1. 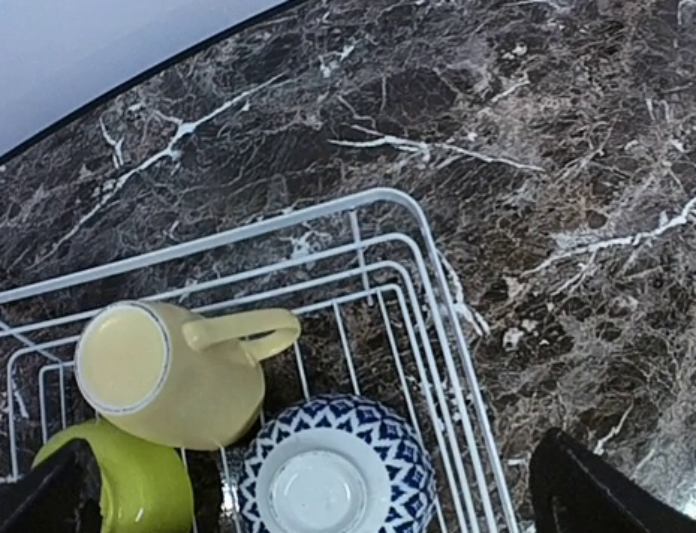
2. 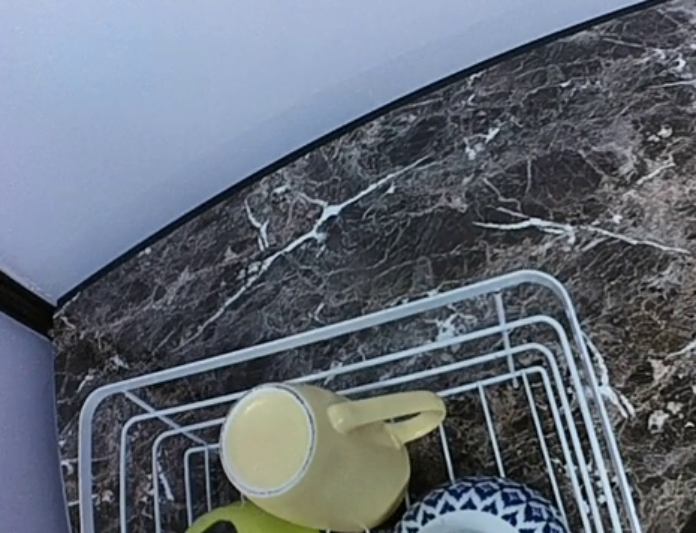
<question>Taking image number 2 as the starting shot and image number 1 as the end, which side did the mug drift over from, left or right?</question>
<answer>right</answer>
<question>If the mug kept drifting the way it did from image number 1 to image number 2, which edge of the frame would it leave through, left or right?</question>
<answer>right</answer>
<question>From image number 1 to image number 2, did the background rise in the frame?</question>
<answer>no</answer>
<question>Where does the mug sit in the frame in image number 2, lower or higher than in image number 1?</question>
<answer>lower</answer>
